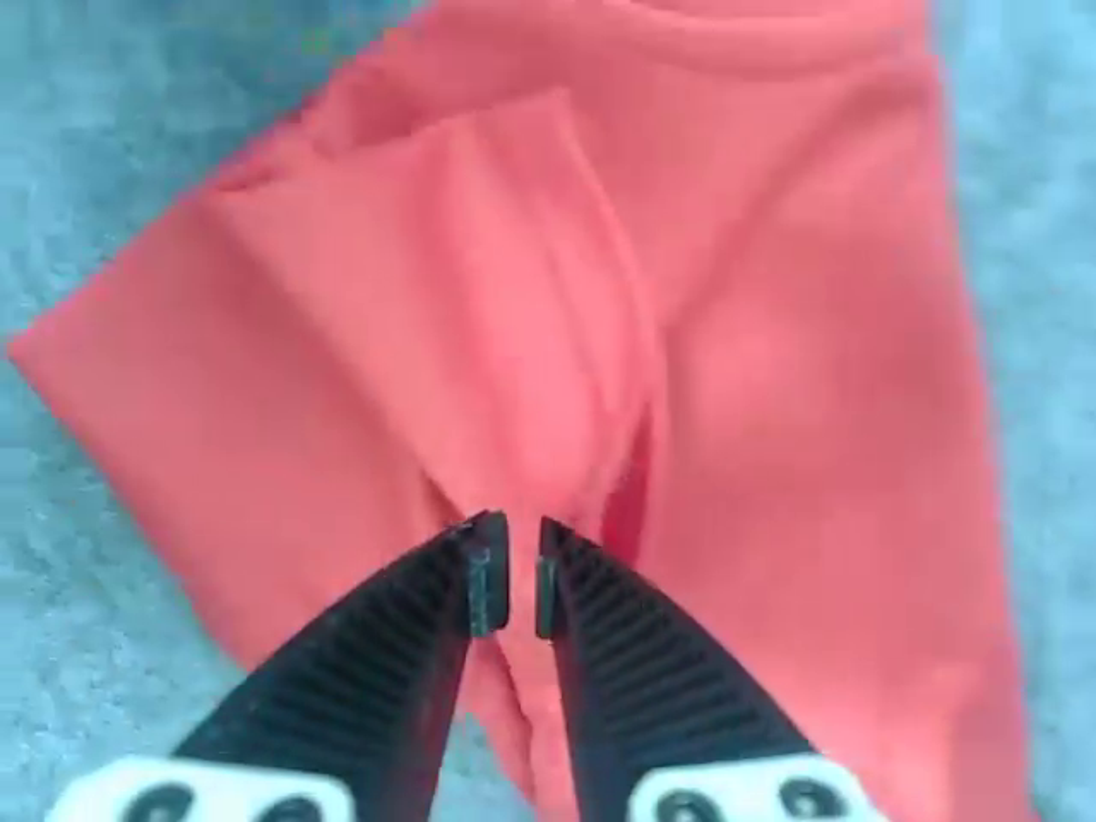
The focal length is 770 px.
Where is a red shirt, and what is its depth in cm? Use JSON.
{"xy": [773, 427], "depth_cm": 17.8}
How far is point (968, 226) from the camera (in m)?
0.165
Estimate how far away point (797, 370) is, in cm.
17.4
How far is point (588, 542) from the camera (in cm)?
12.8
